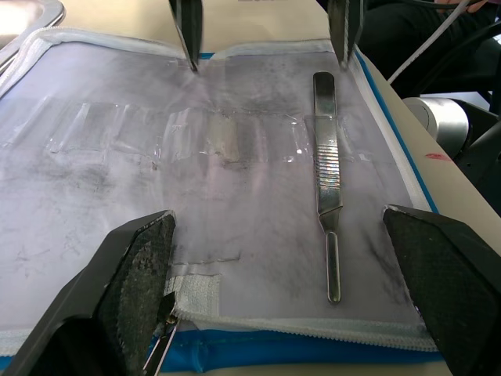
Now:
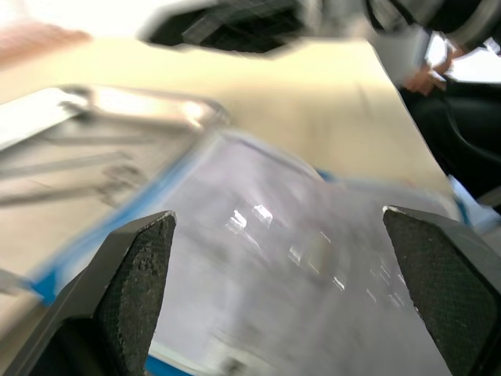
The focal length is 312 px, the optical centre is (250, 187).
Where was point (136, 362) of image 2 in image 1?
on the gripper
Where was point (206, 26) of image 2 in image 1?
out of view
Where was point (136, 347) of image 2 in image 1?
on the gripper
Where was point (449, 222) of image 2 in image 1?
on the gripper
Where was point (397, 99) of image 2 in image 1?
out of view
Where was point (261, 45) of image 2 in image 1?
out of view
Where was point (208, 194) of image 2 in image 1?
[37, 102]
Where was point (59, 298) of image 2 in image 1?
on the gripper
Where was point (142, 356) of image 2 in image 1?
on the gripper
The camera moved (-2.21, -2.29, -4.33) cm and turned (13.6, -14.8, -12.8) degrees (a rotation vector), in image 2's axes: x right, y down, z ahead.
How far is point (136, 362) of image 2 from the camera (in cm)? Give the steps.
Match in image 1: it moves with the camera, so can't triangulate
Estimated depth ≈ 6.8 cm
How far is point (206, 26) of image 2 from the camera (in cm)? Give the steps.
Match in image 1: out of view, so can't triangulate
Estimated depth ≈ 19.5 cm
